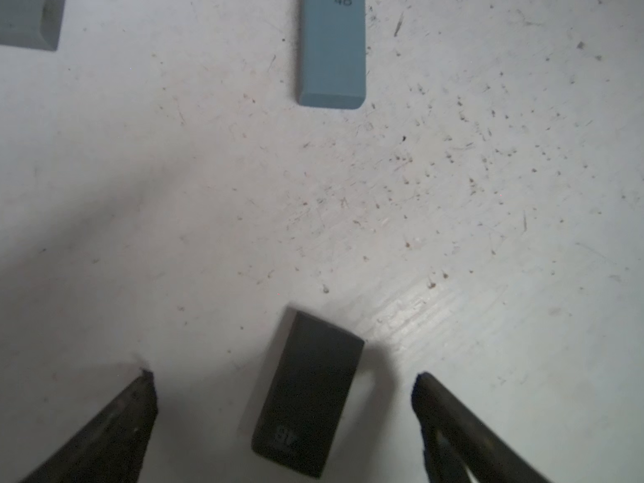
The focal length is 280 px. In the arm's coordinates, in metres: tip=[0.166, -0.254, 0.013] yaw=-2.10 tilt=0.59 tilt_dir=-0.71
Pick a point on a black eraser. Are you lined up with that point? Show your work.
Black eraser: pixel (308, 394)
Spot straight below the gripper: (281, 386)
Gap right in the picture ≈ 0.009 m
Gap up in the picture ≈ -0.002 m
Picture right, in the arm's axes = (cos(yaw), sin(yaw)) = (cos(-2.10), sin(-2.10)) = (-0.505, -0.863)
Picture up, in the arm's axes = (-sin(yaw), cos(yaw)) = (0.863, -0.505)
Move = gap right × picture right + gap up × picture up = 0.009 × (-0.505, -0.863) + (-0.002) × (0.863, -0.505) = (-0.006, -0.007) m
Target = tip + move = (0.166, -0.254) + (-0.006, -0.007) = (0.160, -0.261) m
Distance to move = √((-0.006)² + (-0.007)²) = 0.009 m
Lined up (within 0.02 m)? 0.009 < 0.02, so yes
